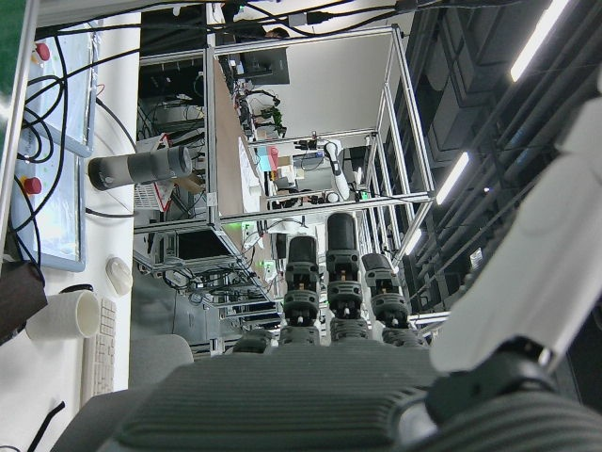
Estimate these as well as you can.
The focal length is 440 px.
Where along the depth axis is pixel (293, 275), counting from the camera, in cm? Roughly 24.3 centimeters.
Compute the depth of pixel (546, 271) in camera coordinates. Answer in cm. It's roughly 12.0 centimeters from the lens.
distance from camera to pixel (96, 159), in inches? Pixel (96, 159) sits about 41.3 inches away.
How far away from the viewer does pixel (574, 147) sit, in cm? Somewhere near 11.7 centimeters.
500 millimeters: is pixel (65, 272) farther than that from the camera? yes
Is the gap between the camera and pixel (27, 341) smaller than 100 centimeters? yes
